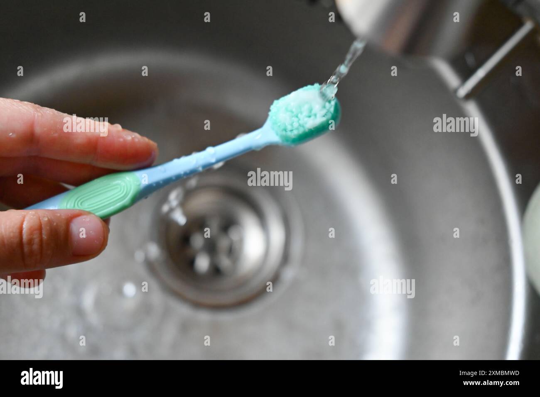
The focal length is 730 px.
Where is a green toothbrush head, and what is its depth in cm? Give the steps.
Position in the image: (303, 115)
Endpoints: (271, 126), (338, 103)
Apparent size = √((338 − 271)² + (126 − 103)²) = 71 px
True size ≈ 2.7 cm
Distance = focal length × true size ÷ apparent size = 730 × 2.7 ÷ 71 = 27.8 cm
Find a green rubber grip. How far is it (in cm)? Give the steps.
Position in the image: (104, 194)
Endpoints: (58, 206), (139, 186)
Apparent size = √((139 − 58)² + (206 − 186)²) = 83 px
True size ≈ 3.2 cm
Distance = focal length × true size ÷ apparent size = 730 × 3.2 ÷ 83 = 28.1 cm
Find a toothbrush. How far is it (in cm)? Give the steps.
Position in the image: (142, 183)
Endpoints: (28, 207), (337, 103)
Apparent size = √((337 − 28)² + (207 − 103)²) = 326 px
True size ≈ 12.3 cm
Distance = focal length × true size ÷ apparent size = 730 × 12.3 ÷ 326 = 27.5 cm
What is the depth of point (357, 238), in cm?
35.9
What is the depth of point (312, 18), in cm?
33.8
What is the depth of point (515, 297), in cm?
32.7
